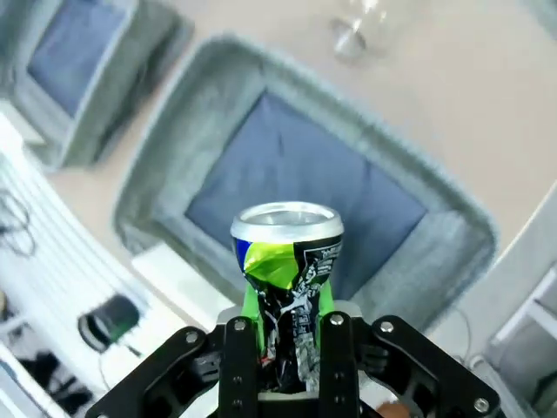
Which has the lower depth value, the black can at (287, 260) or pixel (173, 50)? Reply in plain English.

Looking at the black can at (287, 260) and pixel (173, 50), what sits nearer the lens is the black can at (287, 260).

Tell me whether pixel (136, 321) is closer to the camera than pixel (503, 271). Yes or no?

yes

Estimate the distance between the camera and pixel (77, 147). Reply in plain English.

Pixel (77, 147) sits 280 mm from the camera.

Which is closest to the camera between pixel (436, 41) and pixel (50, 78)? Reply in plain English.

When pixel (436, 41) and pixel (50, 78) are compared by distance to the camera, the closer is pixel (436, 41).

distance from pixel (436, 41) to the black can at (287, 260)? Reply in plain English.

The black can at (287, 260) lies at a distance from pixel (436, 41) of about 311 mm.

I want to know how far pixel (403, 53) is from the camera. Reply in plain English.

The picture puts pixel (403, 53) at a depth of 287 mm.

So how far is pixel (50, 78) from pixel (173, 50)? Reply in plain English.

The estimated distance from pixel (173, 50) to pixel (50, 78) is 216 mm.

